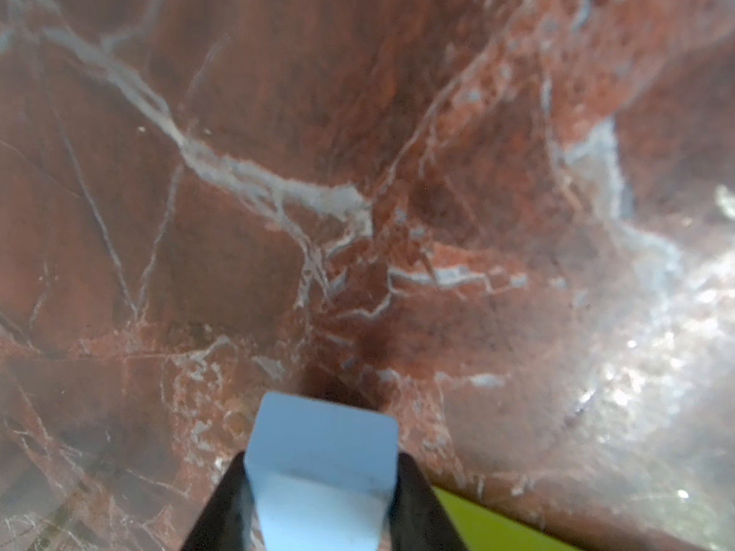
Prompt: How far from the camera would you say the light blue block at pixel x=324, y=436 is in metres? No need to be exact.
Response: about 0.08 metres

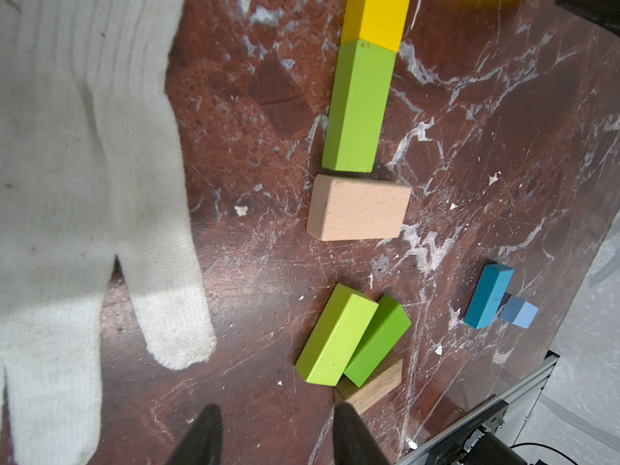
Prompt: How far from the camera would you say the white glove at pixel x=2, y=177 is in metres? No need to be exact.
Response: about 0.08 metres

